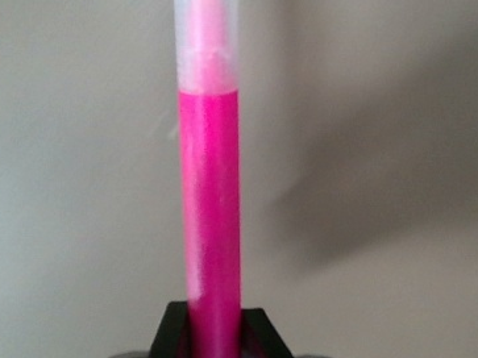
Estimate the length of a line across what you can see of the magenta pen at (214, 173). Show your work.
Physical size ~ 1.4 cm
Endpoints: (182, 174), (238, 173)
Apparent size = sqrt((238 - 182)**2 + (174 - 173)**2) = 56 px
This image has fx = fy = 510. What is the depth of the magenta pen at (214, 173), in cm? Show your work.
Depth = focal length * physical size / apparent size = 510 * 1.4 / 56 = 12.8 cm
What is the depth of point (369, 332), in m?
0.212
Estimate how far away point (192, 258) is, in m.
0.132
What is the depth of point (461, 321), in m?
0.199
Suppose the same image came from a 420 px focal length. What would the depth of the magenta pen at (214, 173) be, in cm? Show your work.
Depth = focal length * physical size / apparent size = 420 * 1.4 / 56 = 10.5 cm
